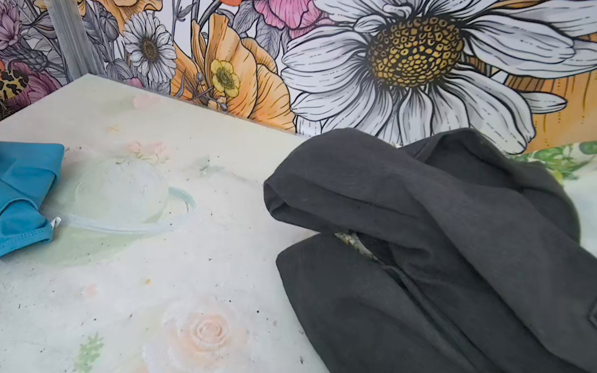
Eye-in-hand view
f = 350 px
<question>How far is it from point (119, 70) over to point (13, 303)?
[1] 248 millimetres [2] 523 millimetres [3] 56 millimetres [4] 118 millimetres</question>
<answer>[2] 523 millimetres</answer>
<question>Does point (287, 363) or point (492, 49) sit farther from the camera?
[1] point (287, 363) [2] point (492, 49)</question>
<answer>[2] point (492, 49)</answer>
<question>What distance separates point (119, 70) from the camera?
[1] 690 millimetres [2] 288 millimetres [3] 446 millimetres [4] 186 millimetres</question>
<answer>[1] 690 millimetres</answer>
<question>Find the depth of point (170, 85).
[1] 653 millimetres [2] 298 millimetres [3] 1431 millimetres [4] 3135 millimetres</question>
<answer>[1] 653 millimetres</answer>
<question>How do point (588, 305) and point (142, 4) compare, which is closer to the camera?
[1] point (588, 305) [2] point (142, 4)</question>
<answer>[1] point (588, 305)</answer>
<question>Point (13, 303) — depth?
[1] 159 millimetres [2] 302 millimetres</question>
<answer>[2] 302 millimetres</answer>
